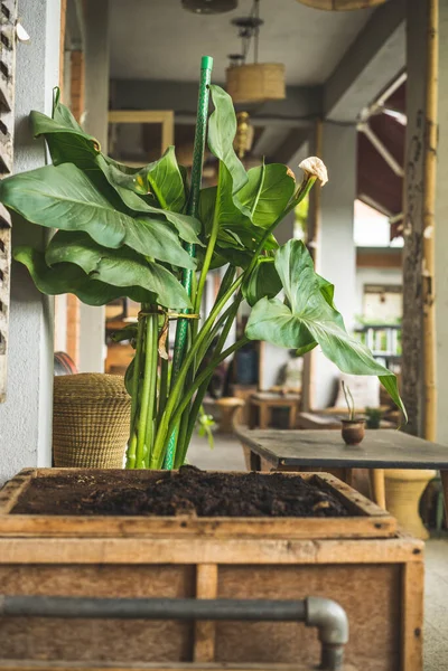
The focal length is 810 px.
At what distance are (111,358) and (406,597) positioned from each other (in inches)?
207

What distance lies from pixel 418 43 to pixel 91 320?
280cm

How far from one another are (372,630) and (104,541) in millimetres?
446

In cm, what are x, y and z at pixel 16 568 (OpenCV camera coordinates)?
(-31, 35, 123)

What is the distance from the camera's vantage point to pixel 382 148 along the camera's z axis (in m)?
10.4

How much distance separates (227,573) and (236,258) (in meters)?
1.12

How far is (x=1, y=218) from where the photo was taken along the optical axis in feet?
5.20

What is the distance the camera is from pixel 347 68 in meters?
7.34

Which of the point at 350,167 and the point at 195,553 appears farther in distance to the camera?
the point at 350,167

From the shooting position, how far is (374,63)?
21.6ft

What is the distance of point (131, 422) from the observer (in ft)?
6.66

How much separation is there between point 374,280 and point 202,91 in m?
13.3

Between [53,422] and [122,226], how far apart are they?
0.95 metres

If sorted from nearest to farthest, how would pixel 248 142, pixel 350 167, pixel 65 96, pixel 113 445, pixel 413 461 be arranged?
pixel 113 445
pixel 413 461
pixel 65 96
pixel 248 142
pixel 350 167

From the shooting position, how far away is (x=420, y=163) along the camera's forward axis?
197 inches

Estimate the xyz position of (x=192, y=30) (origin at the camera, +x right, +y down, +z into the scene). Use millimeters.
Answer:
(-274, -2623, 7000)

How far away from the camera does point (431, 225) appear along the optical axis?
4930mm

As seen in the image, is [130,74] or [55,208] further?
[130,74]

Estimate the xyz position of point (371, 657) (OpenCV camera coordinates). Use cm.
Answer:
(23, 51, 128)

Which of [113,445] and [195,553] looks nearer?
[195,553]

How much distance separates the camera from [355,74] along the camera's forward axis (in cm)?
704

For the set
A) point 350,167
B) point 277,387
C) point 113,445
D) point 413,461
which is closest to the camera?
point 113,445

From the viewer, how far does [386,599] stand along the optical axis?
1291 millimetres
